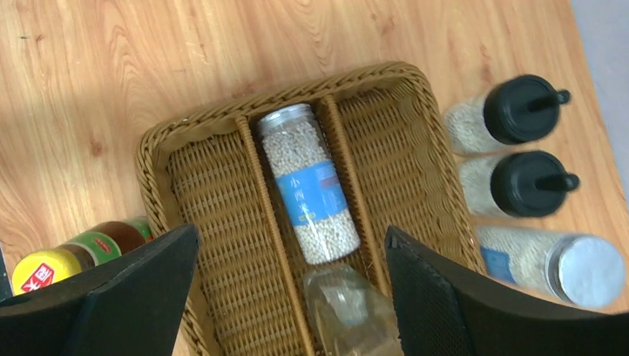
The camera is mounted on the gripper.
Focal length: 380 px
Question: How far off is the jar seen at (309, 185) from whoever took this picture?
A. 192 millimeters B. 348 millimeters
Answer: B

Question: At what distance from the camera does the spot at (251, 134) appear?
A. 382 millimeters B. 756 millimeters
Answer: A

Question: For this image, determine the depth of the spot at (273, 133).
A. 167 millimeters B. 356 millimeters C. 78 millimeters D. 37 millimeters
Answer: B

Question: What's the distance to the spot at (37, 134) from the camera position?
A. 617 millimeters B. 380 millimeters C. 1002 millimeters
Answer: B

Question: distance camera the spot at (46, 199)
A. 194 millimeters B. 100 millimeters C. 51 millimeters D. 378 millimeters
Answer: D

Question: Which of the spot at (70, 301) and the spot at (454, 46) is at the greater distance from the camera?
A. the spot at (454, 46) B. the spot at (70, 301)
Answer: A

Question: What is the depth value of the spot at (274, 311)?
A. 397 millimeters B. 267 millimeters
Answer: A

